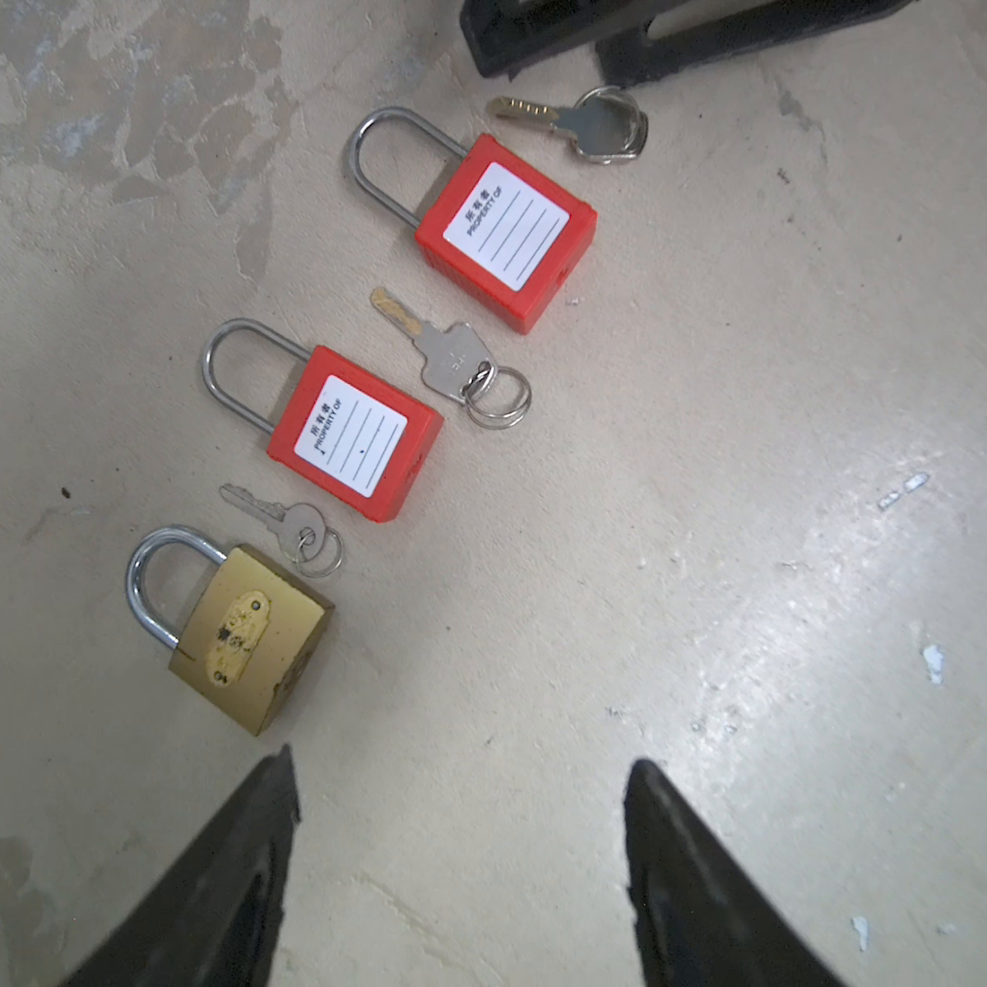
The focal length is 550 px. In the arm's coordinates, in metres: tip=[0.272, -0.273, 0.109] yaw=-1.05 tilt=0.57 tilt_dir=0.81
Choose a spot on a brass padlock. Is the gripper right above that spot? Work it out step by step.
Brass padlock: pixel (257, 622)
Going straight down, the gripper lands at: (504, 659)
Error right in the picture ~ -0.080 m
Error up in the picture ~ 0.014 m
Picture right, in the arm's axes = (cos(yaw), sin(yaw)) = (cos(-1.05), sin(-1.05)) = (0.498, -0.867)
Picture up, in the arm's axes = (-sin(yaw), cos(yaw)) = (0.867, 0.498)
Move = error right * picture right + error up * picture up = -0.080 * (0.498, -0.867) + 0.014 * (0.867, 0.498) = (-0.028, 0.076) m
Target = tip + move = (0.272, -0.273) + (-0.028, 0.076) = (0.244, -0.197) m
Length of the move = sqrt((-0.028)**2 + 0.076**2) = 0.081 m
Lined up (within 0.02 m)? 0.081 >= 0.02, so no
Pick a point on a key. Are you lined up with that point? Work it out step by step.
Key: pixel (603, 125)
Going straight down, the gripper lands at: (504, 659)
Error right in the picture ~ 0.037 m
Error up in the picture ~ 0.170 m
Picture right, in the arm's axes = (cos(yaw), sin(yaw)) = (cos(-1.05), sin(-1.05)) = (0.498, -0.867)
Picture up, in the arm's axes = (-sin(yaw), cos(yaw)) = (0.867, 0.498)
Move = error right * picture right + error up * picture up = 0.037 * (0.498, -0.867) + 0.170 * (0.867, 0.498) = (0.166, 0.053) m
Target = tip + move = (0.272, -0.273) + (0.166, 0.053) = (0.438, -0.220) m
Length of the move = sqrt(0.166**2 + 0.053**2) = 0.174 m
Lined up (within 0.02 m)? 0.174 >= 0.02, so no
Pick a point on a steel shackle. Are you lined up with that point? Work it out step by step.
Steel shackle: pixel (389, 111)
Going straight down, the gripper lands at: (504, 659)
Error right in the picture ~ -0.037 m
Error up in the picture ~ 0.180 m
Picture right, in the arm's axes = (cos(yaw), sin(yaw)) = (cos(-1.05), sin(-1.05)) = (0.498, -0.867)
Picture up, in the arm's axes = (-sin(yaw), cos(yaw)) = (0.867, 0.498)
Move = error right * picture right + error up * picture up = -0.037 * (0.498, -0.867) + 0.180 * (0.867, 0.498) = (0.138, 0.122) m
Target = tip + move = (0.272, -0.273) + (0.138, 0.122) = (0.410, -0.151) m
Length of the move = sqrt(0.138**2 + 0.122**2) = 0.184 m
Lined up (within 0.02 m)? 0.184 >= 0.02, so no
